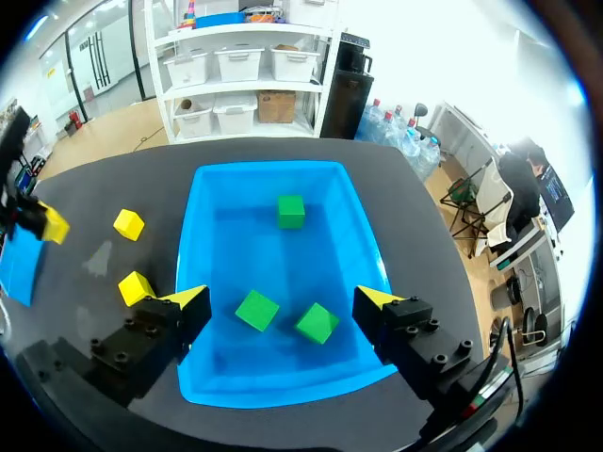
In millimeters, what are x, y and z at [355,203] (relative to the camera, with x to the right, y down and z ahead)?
(65, -16, 190)

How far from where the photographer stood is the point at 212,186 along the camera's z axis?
0.218 meters

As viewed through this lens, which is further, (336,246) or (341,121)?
(341,121)

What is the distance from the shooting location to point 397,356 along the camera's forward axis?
5.5cm

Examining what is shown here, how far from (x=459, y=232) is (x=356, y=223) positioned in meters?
1.449

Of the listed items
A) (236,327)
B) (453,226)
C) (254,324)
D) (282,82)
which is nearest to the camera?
(254,324)

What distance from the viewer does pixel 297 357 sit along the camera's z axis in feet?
0.543

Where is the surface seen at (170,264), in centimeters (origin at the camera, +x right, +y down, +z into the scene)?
(-14.7, 5.4, 20.8)

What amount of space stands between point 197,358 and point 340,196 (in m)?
0.215

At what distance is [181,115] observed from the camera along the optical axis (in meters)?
1.068

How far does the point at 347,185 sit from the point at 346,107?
54.56 inches

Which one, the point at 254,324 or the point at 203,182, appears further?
the point at 203,182

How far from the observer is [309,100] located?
4.889 ft

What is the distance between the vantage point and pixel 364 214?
0.598 feet

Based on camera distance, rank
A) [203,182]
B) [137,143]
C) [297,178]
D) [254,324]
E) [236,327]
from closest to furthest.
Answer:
[254,324] → [236,327] → [203,182] → [297,178] → [137,143]

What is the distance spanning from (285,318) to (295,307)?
17mm

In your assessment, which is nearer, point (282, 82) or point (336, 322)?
point (336, 322)

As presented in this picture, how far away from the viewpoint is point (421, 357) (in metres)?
0.041

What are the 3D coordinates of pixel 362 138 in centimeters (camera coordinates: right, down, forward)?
(58.8, -65.9, 145.3)

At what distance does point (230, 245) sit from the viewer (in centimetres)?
22.8

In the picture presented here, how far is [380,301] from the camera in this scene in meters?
0.082

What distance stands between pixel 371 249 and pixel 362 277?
0.109 ft

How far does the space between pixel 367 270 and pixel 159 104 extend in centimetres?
147.5
